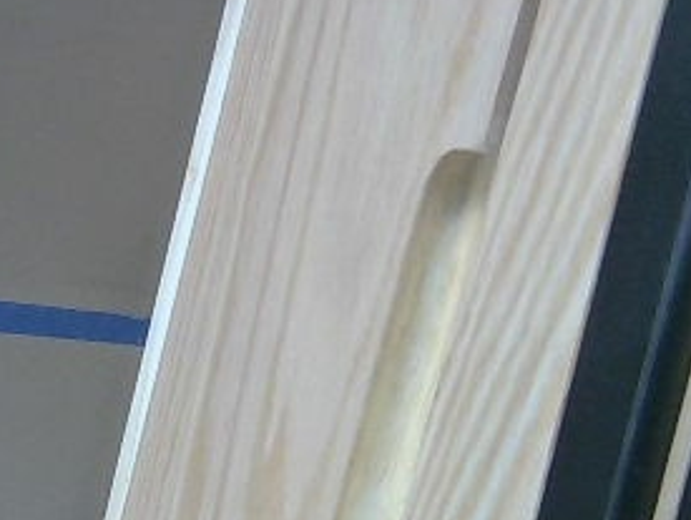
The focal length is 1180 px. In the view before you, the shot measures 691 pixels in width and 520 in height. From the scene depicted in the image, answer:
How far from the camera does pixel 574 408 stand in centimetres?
14.2

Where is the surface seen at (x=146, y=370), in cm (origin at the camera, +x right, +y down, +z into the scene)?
(-6.3, 3.5, 36.7)

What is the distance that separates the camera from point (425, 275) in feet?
0.792

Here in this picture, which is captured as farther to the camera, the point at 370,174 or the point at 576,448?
the point at 370,174

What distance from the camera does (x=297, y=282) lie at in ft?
0.934

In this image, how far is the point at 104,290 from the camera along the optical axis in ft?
1.192

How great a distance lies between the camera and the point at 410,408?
240 mm

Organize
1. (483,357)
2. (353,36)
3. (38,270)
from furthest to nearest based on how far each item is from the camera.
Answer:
(38,270) > (353,36) > (483,357)

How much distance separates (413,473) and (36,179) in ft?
0.550

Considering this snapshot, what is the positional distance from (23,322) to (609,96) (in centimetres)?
21.4

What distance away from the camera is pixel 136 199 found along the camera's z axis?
364mm

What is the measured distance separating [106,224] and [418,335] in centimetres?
15.2

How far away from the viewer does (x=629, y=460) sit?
0.134 metres

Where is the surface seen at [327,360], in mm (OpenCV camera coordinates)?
(-4, 23, 264)

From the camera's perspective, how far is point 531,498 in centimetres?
19.5

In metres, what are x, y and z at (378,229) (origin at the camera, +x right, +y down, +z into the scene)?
(0.007, -0.006, 0.256)

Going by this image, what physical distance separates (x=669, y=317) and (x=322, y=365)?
138mm

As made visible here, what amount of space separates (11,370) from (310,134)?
5.04 inches

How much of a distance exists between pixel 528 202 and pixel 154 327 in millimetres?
183

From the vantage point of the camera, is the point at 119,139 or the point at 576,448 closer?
the point at 576,448

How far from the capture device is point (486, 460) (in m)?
0.207

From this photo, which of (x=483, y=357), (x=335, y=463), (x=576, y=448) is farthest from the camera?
(x=335, y=463)

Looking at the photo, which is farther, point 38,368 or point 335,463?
point 38,368
